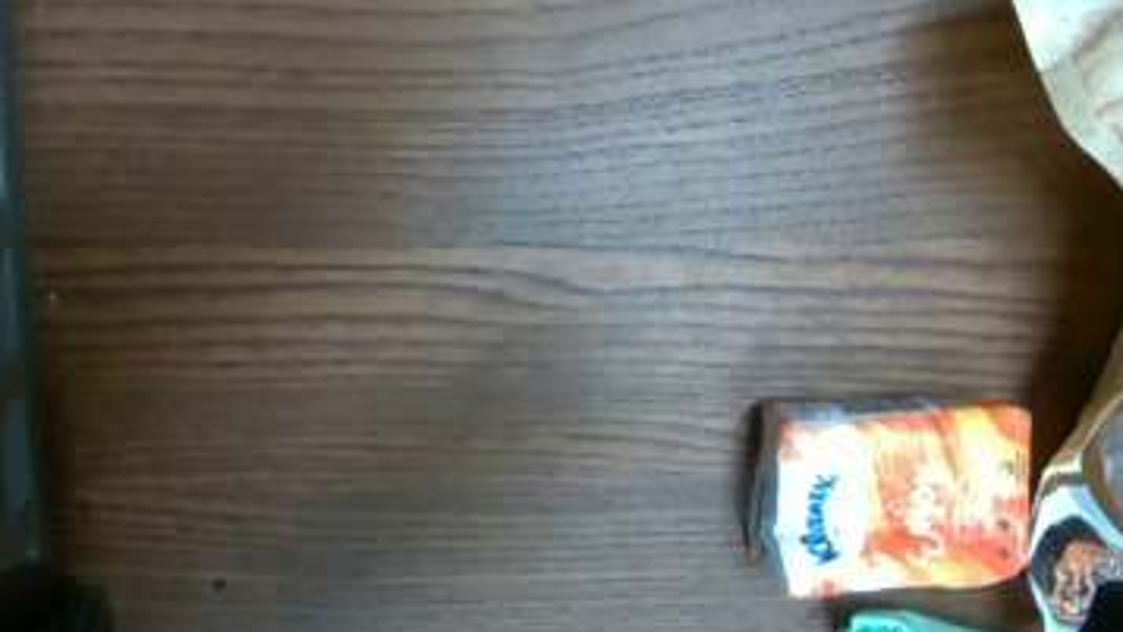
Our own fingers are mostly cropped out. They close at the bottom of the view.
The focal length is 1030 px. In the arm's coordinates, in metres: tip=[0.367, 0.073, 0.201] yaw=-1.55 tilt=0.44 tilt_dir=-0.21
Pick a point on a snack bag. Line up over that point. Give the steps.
Snack bag: at (888, 479)
Spot straight below the gripper: (502, 358)
Error right in the picture ≈ 0.108 m
Error up in the picture ≈ -0.031 m
Picture right, in the arm's axes = (cos(yaw), sin(yaw)) = (cos(-1.55), sin(-1.55)) = (0.021, -1.000)
Picture up, in the arm's axes = (-sin(yaw), cos(yaw)) = (1.000, 0.021)
Move = error right × picture right + error up × picture up = 0.108 × (0.021, -1.000) + (-0.031) × (1.000, 0.021) = (-0.029, -0.109) m
New position = tip + move = (0.367, 0.073) + (-0.029, -0.109) = (0.338, -0.036) m
Distance to move = √((-0.029)² + (-0.109)²) = 0.113 m
Lined up before moving (within 0.02 m)? 0.113 ≥ 0.02, so no
